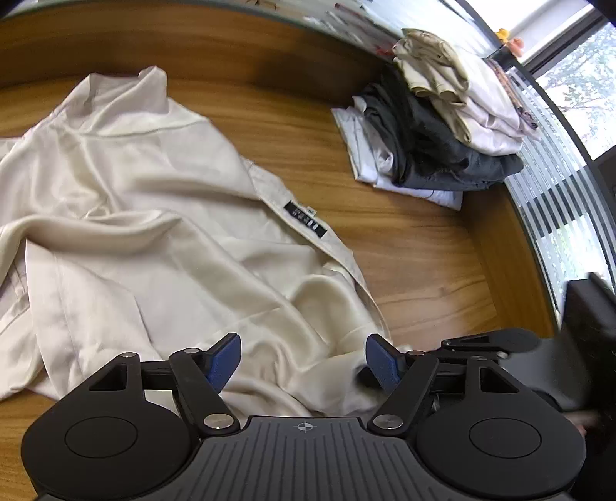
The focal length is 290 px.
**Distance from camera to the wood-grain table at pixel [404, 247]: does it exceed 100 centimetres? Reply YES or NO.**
NO.

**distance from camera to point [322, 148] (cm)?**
Around 42 centimetres.

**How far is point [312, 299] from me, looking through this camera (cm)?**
Around 28 centimetres.

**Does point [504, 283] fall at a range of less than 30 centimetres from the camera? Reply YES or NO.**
NO.

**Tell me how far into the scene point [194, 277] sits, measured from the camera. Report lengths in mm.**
Around 246 millimetres.

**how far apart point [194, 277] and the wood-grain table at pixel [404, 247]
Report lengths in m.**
Around 0.31 metres.

